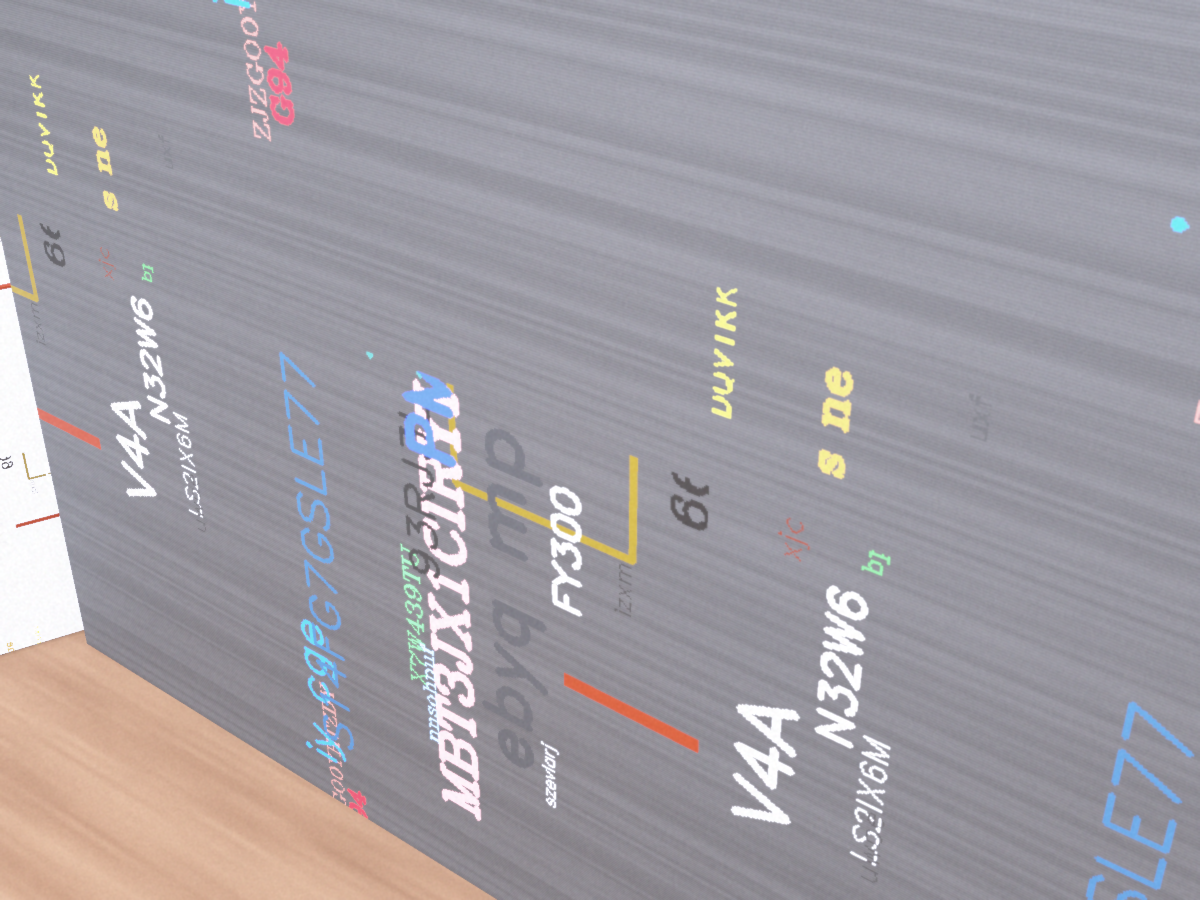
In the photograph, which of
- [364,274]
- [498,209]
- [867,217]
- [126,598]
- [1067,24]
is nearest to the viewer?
[1067,24]

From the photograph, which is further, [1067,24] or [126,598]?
[126,598]

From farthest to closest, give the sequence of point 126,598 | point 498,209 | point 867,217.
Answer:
1. point 126,598
2. point 498,209
3. point 867,217

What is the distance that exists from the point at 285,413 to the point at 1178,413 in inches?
6.20

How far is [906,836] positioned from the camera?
0.705 ft

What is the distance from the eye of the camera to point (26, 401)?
13.03 inches

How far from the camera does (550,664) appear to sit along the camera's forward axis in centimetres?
25.0

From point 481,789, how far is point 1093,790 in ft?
0.400

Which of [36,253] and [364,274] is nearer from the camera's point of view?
[364,274]

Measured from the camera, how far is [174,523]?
1.015 feet

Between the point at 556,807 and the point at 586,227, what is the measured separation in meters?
0.110

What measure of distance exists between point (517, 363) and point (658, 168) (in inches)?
1.72

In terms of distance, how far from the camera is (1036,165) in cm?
16.2

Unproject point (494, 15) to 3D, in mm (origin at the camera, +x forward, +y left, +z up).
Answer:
(202, 14, 57)

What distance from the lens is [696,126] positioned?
0.618ft

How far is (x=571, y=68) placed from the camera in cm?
19.7

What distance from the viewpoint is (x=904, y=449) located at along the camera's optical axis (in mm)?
188

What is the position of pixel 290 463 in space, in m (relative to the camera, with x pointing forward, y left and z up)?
(0.274, 0.055, -0.002)

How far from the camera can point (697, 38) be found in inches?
7.20

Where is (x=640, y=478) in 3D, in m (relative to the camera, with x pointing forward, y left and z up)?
(0.219, -0.006, -0.004)

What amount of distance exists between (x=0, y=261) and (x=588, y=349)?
0.171 meters

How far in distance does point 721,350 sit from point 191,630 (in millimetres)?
168
